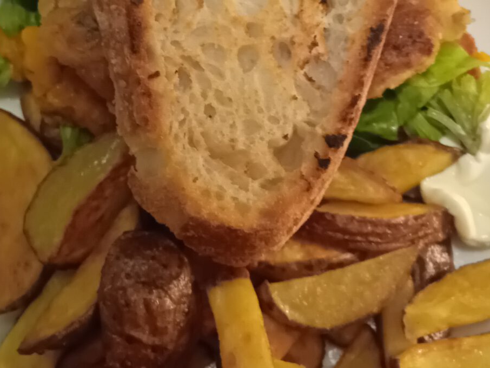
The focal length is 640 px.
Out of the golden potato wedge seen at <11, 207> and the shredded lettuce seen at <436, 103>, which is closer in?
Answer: The golden potato wedge is closer to the camera.
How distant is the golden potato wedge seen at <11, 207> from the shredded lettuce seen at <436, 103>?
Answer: Approximately 6.3in.
